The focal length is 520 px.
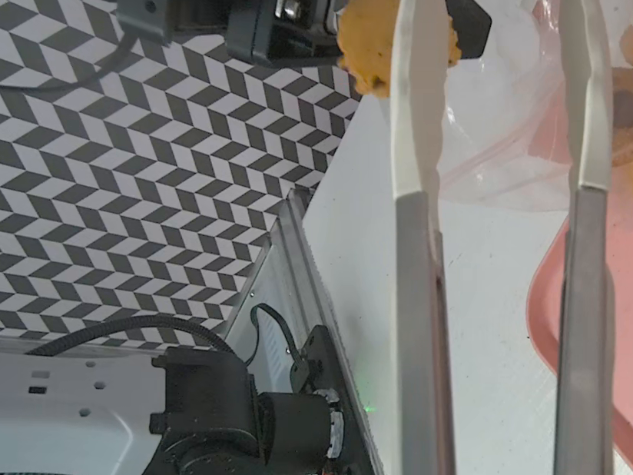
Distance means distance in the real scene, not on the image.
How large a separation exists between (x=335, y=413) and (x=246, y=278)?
313 mm

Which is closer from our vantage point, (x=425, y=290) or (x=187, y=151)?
(x=425, y=290)

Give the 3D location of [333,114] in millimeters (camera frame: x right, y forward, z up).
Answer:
(25, 610, 131)

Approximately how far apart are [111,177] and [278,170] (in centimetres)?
16.6

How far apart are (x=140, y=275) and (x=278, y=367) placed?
22.2 centimetres

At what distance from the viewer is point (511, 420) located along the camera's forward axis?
27.9 centimetres

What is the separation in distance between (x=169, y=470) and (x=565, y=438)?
14.17 inches

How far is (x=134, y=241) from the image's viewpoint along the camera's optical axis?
67.1cm

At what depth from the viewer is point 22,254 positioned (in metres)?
0.653

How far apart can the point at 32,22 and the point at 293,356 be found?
0.347m

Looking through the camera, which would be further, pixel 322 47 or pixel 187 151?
pixel 187 151

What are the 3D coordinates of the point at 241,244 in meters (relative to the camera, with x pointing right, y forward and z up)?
(-0.084, 0.699, -0.009)

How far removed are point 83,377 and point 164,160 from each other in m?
0.283

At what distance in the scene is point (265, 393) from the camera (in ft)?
1.433

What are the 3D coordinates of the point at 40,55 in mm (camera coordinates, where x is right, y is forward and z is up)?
(-229, 537, 149)

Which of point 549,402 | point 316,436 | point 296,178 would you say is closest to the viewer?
point 549,402

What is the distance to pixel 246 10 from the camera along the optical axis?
18.8 centimetres

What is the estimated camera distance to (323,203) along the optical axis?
0.550 metres

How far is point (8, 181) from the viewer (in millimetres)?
604

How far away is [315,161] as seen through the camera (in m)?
0.642

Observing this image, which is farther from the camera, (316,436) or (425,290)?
(316,436)

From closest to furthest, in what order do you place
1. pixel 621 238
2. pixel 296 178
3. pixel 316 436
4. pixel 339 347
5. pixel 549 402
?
pixel 621 238, pixel 549 402, pixel 316 436, pixel 339 347, pixel 296 178

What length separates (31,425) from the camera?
1.188 ft
